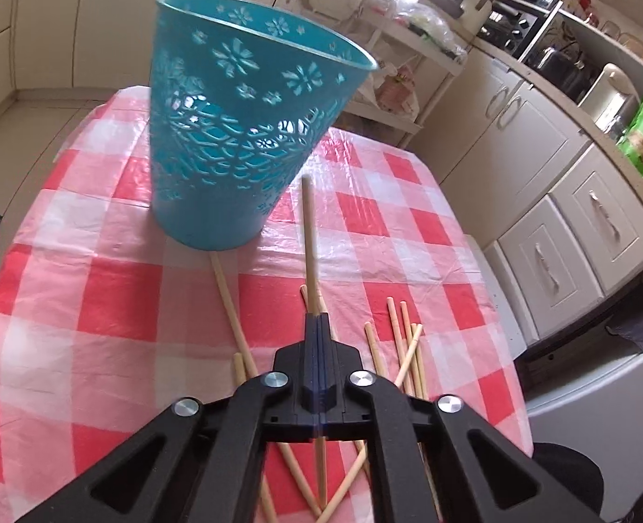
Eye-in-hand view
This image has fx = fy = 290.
(1) distance from camera to the point at (x=280, y=418)?
Solution: around 69 millimeters
(2) distance from camera to the point at (x=186, y=189)?
Solution: around 149 millimeters
(3) distance from camera to the point at (x=111, y=434)?
Solution: around 103 millimeters
